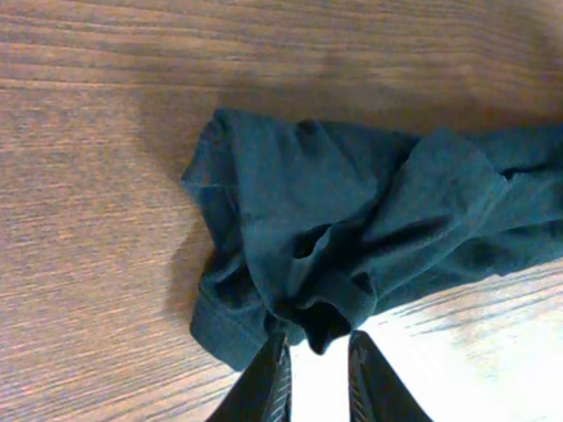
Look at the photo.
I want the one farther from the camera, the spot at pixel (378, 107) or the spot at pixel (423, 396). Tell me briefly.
The spot at pixel (423, 396), by depth.
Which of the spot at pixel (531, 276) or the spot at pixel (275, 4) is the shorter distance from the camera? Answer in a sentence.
The spot at pixel (275, 4) is closest.
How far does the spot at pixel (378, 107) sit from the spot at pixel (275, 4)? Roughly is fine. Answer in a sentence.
My estimate is 3 in.
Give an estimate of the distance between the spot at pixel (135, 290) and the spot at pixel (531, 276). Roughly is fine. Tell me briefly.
~11 in
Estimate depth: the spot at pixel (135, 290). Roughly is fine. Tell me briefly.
Close to 8 in.
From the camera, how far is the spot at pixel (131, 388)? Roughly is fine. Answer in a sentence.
It's 8 in away.
